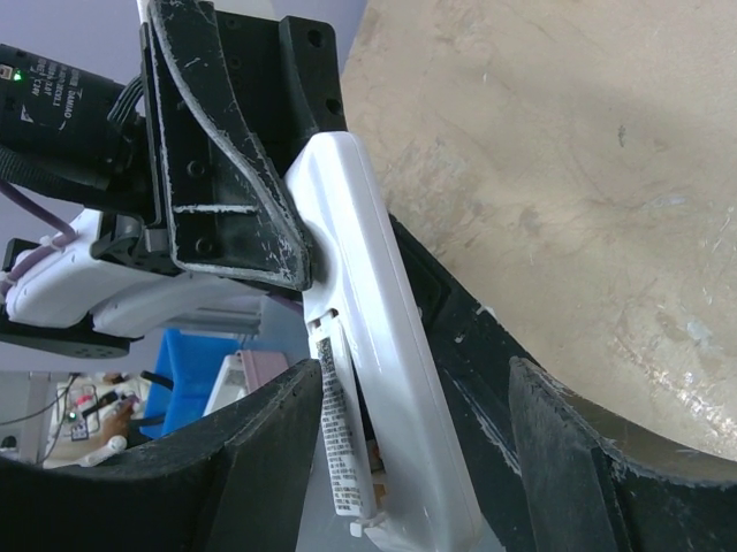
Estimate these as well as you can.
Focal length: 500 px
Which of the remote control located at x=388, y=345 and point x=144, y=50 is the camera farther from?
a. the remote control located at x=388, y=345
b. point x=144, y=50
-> b
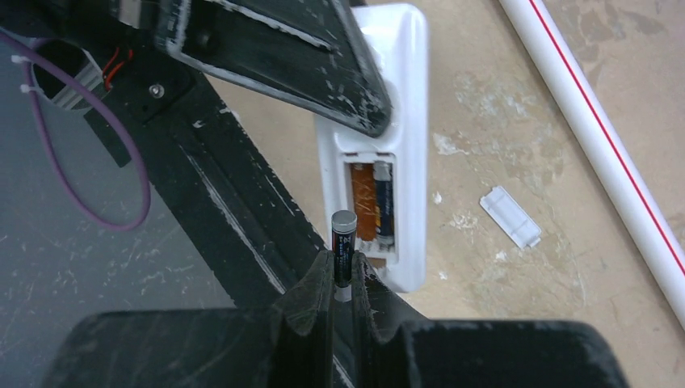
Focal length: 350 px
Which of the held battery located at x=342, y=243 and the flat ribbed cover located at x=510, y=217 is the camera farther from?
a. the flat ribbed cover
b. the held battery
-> a
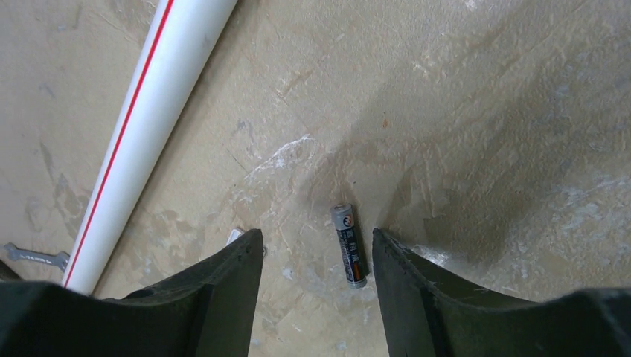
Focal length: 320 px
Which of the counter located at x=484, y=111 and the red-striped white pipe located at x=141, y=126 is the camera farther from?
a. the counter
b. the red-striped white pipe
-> b
